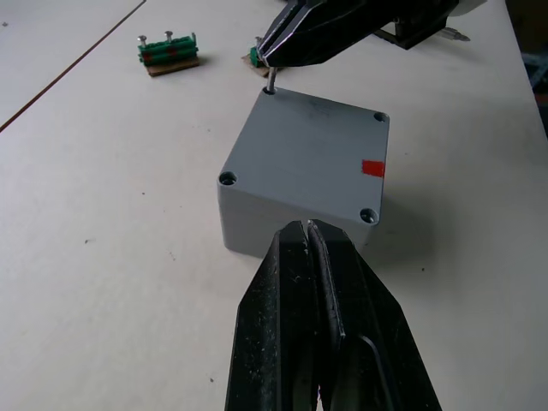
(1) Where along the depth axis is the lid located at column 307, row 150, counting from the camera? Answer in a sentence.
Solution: The lid located at column 307, row 150 sits 15.9 centimeters from the camera.
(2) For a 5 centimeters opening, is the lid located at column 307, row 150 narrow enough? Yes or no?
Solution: No
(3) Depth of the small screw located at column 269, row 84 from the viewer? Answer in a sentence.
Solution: By my estimate, the small screw located at column 269, row 84 is 17.9 centimeters from the camera.
